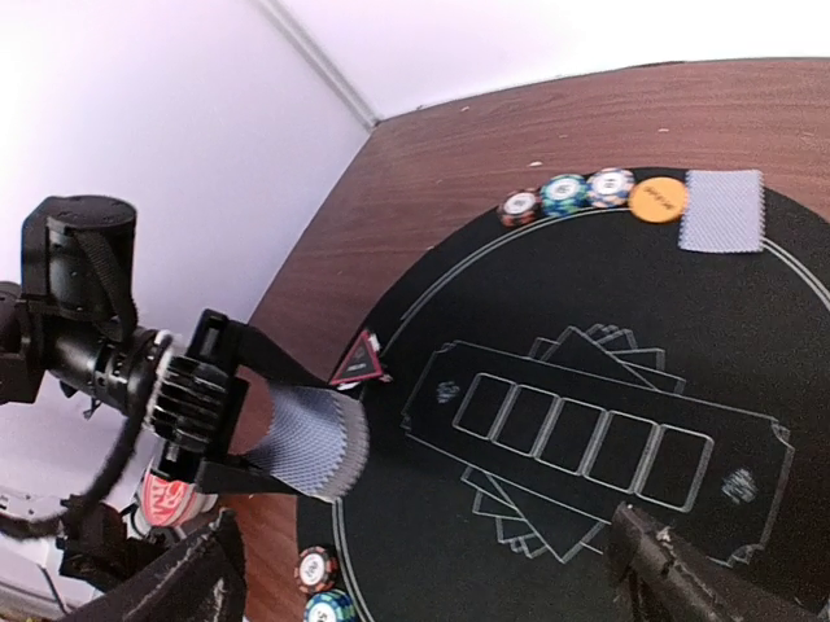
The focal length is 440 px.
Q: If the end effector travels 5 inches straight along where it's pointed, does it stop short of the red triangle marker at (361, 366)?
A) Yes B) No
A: A
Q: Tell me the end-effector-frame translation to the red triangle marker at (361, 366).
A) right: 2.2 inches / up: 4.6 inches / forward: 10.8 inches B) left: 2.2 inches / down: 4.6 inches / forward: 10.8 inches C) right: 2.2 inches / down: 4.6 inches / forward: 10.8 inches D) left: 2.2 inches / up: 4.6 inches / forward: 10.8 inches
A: B
